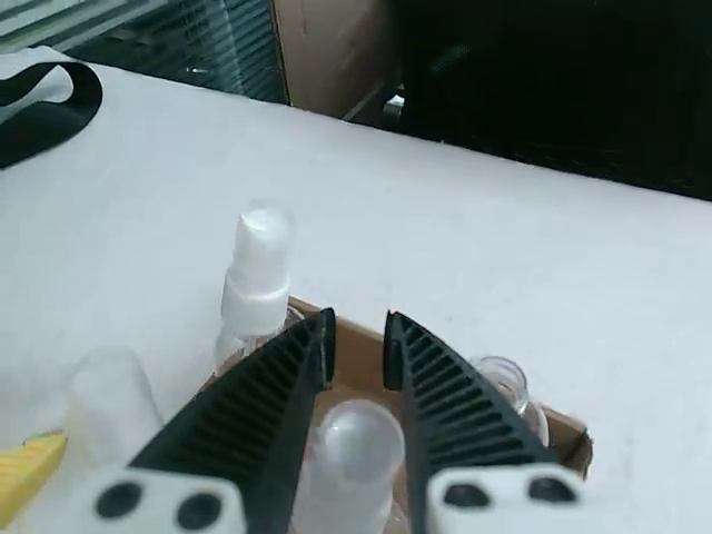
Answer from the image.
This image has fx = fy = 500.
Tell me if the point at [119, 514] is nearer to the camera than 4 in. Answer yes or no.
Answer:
yes
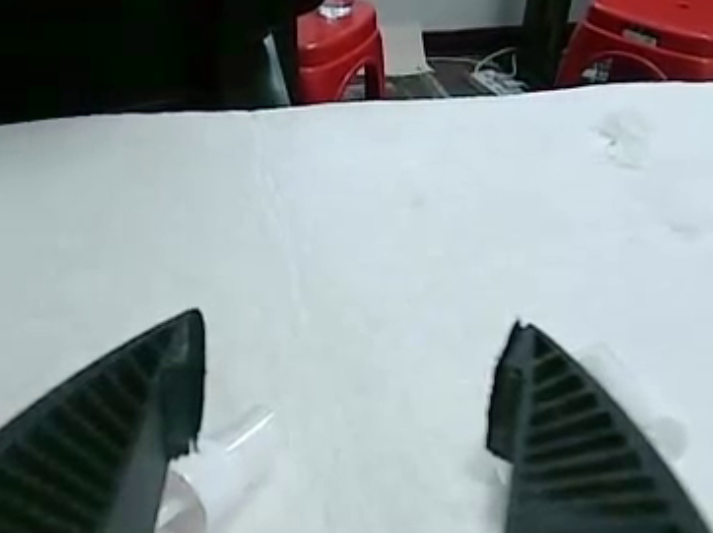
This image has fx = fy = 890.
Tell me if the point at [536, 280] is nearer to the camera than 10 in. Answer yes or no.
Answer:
no
